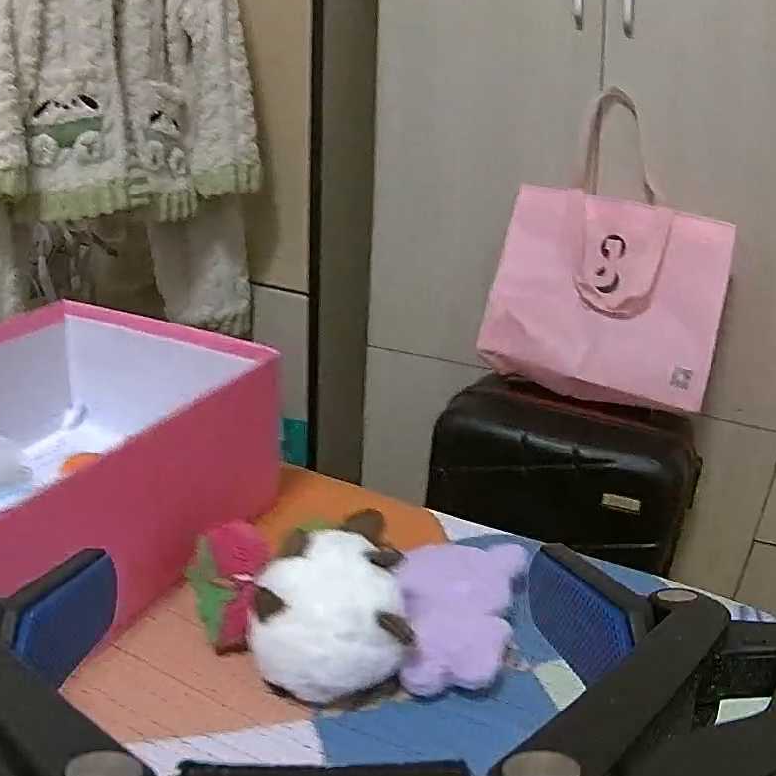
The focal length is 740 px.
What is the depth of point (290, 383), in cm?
149.9
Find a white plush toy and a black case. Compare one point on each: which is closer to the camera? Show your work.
White plush toy: pixel (330, 632), depth ≈ 31.9 cm
Black case: pixel (534, 462), depth ≈ 93.6 cm
Comparison: 31.9 < 93.6
Closer to the camera: white plush toy
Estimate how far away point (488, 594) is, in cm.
37.4
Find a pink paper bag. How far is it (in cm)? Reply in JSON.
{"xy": [606, 301], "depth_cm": 92.3}
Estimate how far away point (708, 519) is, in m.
1.070
